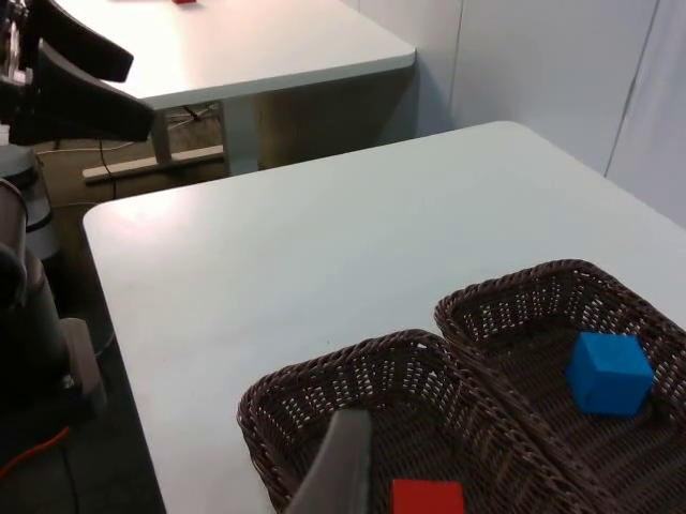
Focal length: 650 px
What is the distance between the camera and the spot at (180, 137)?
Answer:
2628 millimetres
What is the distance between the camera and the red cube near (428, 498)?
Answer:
453 millimetres
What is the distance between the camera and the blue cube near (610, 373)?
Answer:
541 millimetres
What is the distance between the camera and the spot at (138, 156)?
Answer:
2472 millimetres
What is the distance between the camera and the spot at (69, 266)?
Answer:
1950 millimetres
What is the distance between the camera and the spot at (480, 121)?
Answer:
1169 millimetres
